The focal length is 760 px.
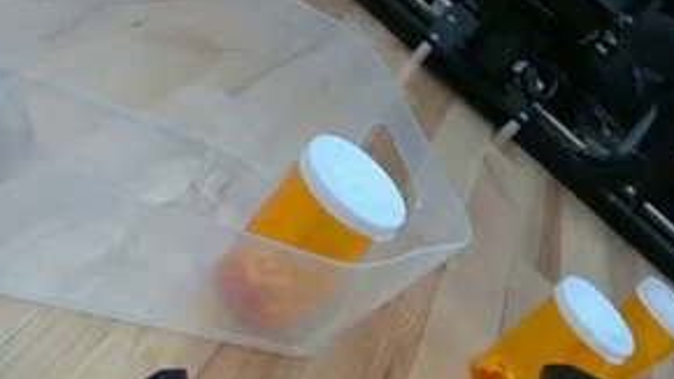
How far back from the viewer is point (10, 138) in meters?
0.195

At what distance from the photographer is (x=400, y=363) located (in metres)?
0.345

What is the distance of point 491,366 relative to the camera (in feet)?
1.229

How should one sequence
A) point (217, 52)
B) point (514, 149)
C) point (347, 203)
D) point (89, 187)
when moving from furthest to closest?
1. point (514, 149)
2. point (217, 52)
3. point (347, 203)
4. point (89, 187)

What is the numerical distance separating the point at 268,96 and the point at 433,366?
189mm

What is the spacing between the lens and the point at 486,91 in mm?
710

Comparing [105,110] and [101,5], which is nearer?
[105,110]

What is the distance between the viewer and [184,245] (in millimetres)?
234

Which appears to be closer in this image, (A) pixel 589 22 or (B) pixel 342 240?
(B) pixel 342 240

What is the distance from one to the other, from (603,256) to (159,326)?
485mm

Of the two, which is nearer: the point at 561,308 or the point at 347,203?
the point at 347,203

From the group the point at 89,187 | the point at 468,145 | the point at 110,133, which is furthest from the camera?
the point at 468,145

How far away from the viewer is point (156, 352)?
25.4cm

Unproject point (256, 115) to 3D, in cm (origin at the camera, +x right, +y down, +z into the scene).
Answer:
(-4.6, -4.1, 43.0)

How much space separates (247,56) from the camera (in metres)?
0.461

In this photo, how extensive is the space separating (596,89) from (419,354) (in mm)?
448

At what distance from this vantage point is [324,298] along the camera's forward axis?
0.876 ft

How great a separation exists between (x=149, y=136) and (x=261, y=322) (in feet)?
0.381

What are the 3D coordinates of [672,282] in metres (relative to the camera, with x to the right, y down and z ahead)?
(0.324, 0.091, 0.736)

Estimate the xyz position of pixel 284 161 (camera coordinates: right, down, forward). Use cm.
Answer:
(-2.9, -1.4, 40.9)

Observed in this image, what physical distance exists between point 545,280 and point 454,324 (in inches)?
6.04

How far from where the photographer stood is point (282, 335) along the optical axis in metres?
0.287

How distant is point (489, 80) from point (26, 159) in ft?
1.877
